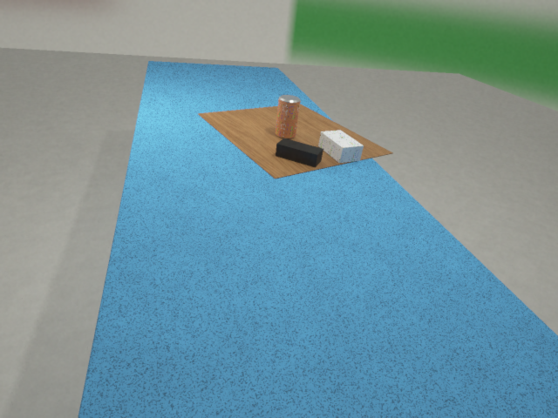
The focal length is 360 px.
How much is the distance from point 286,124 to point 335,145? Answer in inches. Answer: ~7 inches
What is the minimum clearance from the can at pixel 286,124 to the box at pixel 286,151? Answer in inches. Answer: ~3 inches
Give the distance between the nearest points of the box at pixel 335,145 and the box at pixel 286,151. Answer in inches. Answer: ~2 inches
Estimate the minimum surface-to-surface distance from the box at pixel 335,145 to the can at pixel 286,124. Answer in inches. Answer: ~3 inches
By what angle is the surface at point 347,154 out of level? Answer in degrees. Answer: ~90°
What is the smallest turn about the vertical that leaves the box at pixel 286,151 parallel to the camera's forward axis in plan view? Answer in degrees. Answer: ~69°
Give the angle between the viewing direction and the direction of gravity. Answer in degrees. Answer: ~57°
